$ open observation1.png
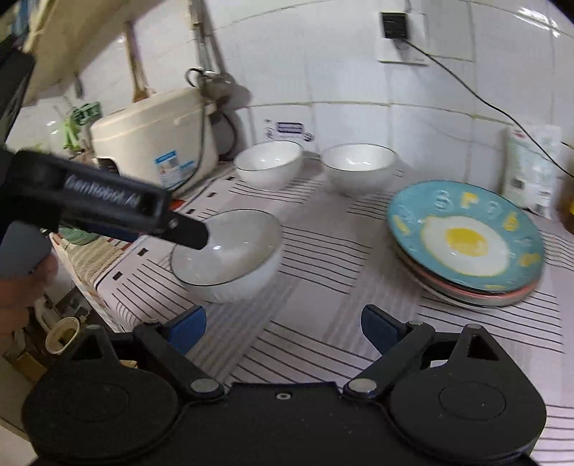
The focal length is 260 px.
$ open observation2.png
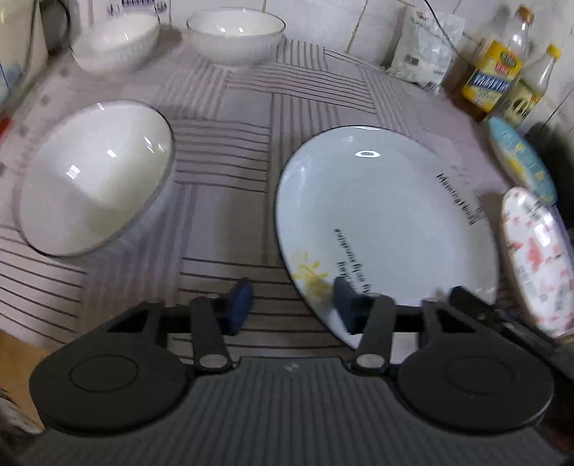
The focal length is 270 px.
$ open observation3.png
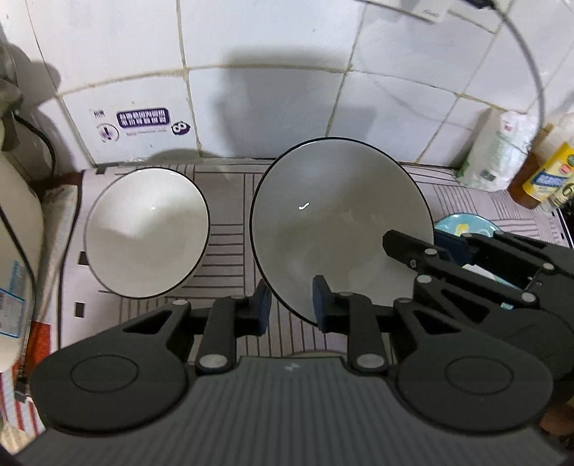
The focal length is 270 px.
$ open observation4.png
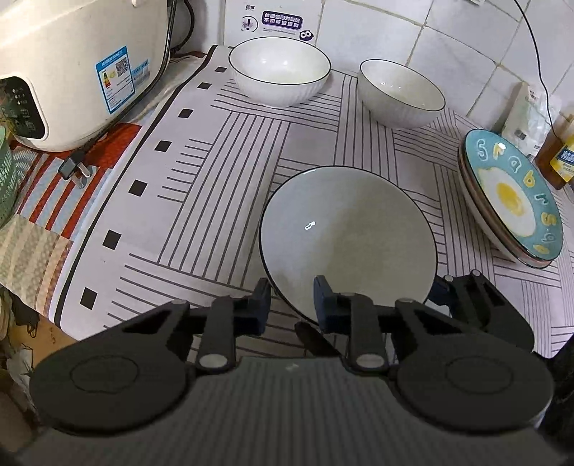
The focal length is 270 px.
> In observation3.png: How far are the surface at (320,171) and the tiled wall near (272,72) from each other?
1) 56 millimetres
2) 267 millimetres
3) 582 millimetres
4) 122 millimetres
4) 122 millimetres
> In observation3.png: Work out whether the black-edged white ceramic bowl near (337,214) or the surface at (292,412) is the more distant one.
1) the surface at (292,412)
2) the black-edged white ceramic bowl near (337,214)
2) the black-edged white ceramic bowl near (337,214)
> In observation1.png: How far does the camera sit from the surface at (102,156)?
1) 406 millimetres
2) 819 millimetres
1) 406 millimetres
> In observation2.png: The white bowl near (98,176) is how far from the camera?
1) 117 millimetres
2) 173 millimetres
2) 173 millimetres
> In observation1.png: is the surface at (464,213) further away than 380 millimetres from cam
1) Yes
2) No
2) No
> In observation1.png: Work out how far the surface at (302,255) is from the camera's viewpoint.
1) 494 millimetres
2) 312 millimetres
2) 312 millimetres
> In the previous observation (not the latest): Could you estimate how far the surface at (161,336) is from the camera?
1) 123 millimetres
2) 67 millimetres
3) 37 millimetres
2) 67 millimetres
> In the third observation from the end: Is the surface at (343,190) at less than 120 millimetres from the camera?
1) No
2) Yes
1) No
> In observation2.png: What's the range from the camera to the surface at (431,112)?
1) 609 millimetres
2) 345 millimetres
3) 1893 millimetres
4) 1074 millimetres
2) 345 millimetres
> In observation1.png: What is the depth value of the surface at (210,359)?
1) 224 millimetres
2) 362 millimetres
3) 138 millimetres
1) 224 millimetres
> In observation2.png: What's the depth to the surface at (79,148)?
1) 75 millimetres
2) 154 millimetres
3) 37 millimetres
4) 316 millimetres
2) 154 millimetres
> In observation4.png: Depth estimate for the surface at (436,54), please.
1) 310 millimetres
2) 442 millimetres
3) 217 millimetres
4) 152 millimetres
1) 310 millimetres
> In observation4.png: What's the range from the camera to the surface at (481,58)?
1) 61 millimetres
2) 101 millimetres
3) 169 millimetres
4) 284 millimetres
4) 284 millimetres
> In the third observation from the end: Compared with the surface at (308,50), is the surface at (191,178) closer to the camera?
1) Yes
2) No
1) Yes
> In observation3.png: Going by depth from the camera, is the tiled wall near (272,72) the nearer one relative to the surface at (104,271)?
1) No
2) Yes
1) No
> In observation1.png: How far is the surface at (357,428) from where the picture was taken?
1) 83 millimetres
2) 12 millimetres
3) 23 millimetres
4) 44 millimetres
4) 44 millimetres
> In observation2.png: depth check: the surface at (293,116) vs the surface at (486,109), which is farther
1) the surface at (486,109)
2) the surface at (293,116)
1) the surface at (486,109)
